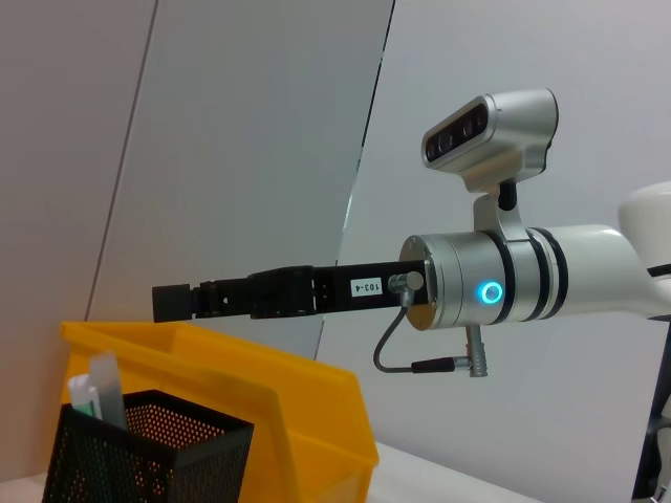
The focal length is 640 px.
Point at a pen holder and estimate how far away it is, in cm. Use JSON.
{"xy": [182, 451], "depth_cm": 29.1}
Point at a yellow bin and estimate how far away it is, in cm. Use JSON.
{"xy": [312, 455], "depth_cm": 51.4}
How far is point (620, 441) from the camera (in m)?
0.713
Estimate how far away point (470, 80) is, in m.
0.815
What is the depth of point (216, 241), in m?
0.626
